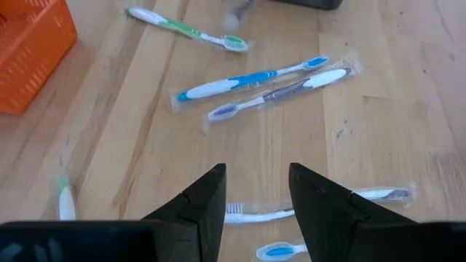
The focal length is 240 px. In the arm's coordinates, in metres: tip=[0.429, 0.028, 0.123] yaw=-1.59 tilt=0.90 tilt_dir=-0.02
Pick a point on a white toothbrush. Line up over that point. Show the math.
White toothbrush: at (256, 217)
Spot straight below the gripper: (245, 219)
Offset right in the image ≈ 0.010 m
Offset up in the image ≈ 0.001 m
Image right, in the arm's axes = (cos(yaw), sin(yaw)) = (cos(-1.59), sin(-1.59)) = (-0.019, -1.000)
Image up, in the arm's axes = (-sin(yaw), cos(yaw)) = (1.000, -0.019)
Move = offset right * image right + offset up * image up = 0.010 * (-0.019, -1.000) + 0.001 * (1.000, -0.019) = (0.001, -0.010) m
New position = tip + move = (0.429, 0.028) + (0.001, -0.010) = (0.430, 0.018) m
Length of the move = sqrt(0.001^2 + (-0.010)^2) = 0.010 m
Already lined up (within 0.02 m)? 0.010 < 0.02, so yes
